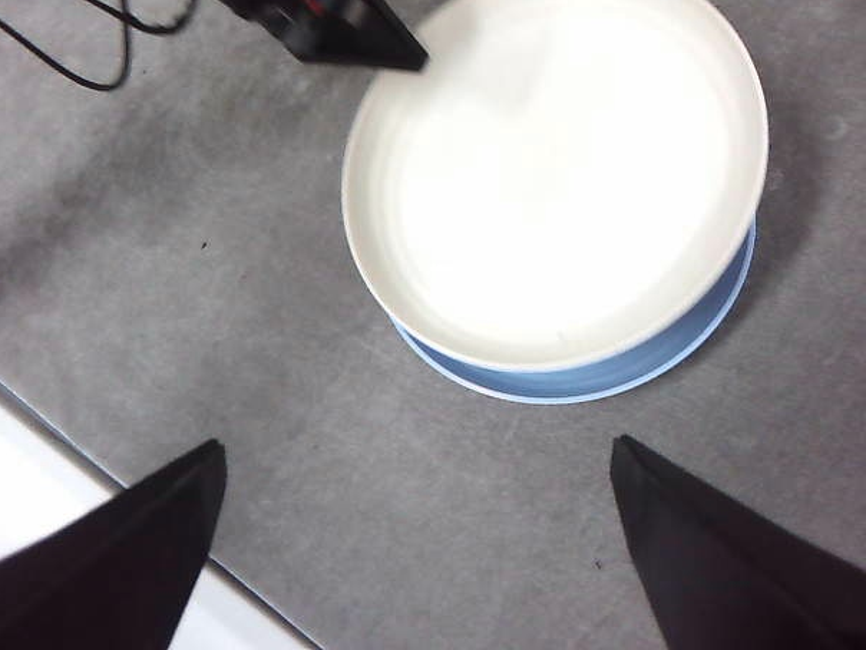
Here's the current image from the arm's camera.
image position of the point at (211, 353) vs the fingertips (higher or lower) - Higher.
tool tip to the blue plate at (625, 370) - 21.6 centimetres.
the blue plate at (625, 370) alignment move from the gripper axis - 10.0 centimetres right, 7.2 centimetres down.
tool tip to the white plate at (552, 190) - 23.3 centimetres.
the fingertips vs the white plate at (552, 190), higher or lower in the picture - Lower.
